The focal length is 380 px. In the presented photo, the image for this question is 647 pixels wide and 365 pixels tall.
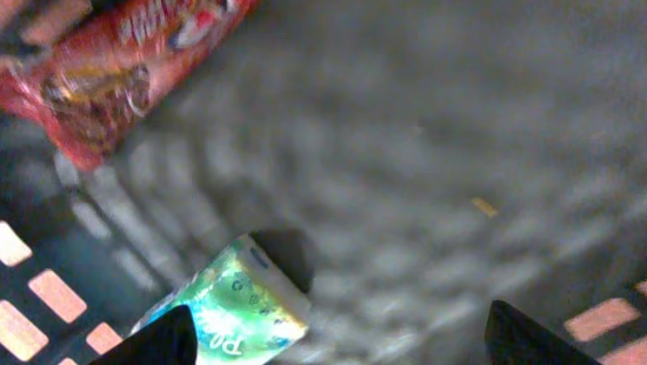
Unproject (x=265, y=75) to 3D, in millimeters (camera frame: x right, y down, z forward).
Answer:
(-25, -47, 171)

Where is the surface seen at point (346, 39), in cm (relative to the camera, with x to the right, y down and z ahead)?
(1.0, -6.1, 16.3)

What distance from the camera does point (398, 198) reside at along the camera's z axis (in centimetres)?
18.1

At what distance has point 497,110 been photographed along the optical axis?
16.5 cm

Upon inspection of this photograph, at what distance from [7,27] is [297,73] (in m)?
0.101

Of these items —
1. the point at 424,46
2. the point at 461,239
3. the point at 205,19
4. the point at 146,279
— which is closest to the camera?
the point at 205,19

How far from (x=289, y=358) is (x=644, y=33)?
229 millimetres

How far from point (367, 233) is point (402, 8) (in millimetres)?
102

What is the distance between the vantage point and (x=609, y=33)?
0.498ft

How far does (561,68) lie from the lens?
0.158 m

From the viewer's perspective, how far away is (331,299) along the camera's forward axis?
0.655 feet

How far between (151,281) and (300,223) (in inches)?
3.45

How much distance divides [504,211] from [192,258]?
15.7cm

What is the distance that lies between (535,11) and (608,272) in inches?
4.91

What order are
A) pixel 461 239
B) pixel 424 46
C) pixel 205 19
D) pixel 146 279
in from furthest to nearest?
pixel 146 279
pixel 461 239
pixel 424 46
pixel 205 19

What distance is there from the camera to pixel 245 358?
17.7cm

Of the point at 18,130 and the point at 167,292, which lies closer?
the point at 18,130

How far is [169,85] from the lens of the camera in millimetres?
164

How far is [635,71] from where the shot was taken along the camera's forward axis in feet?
0.507

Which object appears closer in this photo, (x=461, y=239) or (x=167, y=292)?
(x=461, y=239)

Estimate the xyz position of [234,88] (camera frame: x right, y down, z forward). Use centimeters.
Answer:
(-3.9, -4.2, 17.4)

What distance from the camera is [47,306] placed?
175 mm

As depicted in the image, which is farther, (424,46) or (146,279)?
(146,279)
